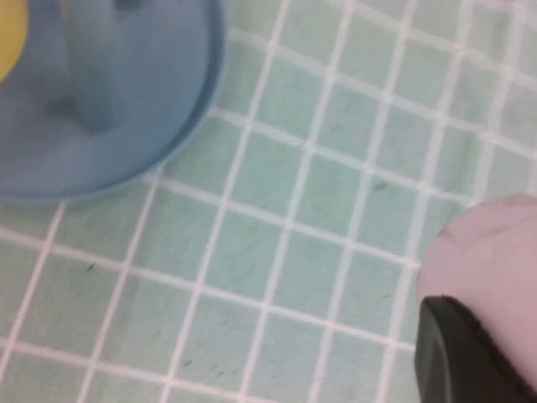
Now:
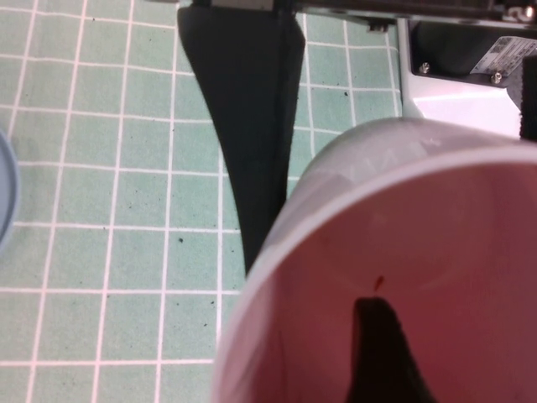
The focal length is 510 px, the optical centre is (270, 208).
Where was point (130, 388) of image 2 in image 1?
[287, 363]
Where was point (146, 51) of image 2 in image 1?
out of view
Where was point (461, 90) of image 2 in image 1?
out of view
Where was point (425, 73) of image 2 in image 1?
out of view
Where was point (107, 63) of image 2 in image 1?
out of view
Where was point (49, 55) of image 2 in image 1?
out of view
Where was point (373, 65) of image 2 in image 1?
out of view
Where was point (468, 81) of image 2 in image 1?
out of view
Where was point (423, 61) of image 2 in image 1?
out of view
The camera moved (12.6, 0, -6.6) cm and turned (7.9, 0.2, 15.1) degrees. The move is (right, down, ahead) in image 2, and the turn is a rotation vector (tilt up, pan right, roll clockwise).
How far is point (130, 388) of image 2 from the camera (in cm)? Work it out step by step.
Same point in image 1: (287, 363)
Lens distortion: small
Without the rotation = (287, 363) rotated by (-7.9, -0.2, -15.1) degrees = (338, 433)
Shift in x = 338 - 130 = 208 px
Pixels from centre = 338 - 270 = 68 px
Depth = (focal length · move right - pixels from centre · move ahead) / shift = (510 · 12.6 - 68 · (-6.6)) / 208 = (6426 - (-448.8)) / 208 = 6874.8 / 208 = 33.1 cm
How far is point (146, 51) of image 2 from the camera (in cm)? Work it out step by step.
Same point in image 1: out of view, so can't triangulate
Estimated depth ≈ 43.9 cm
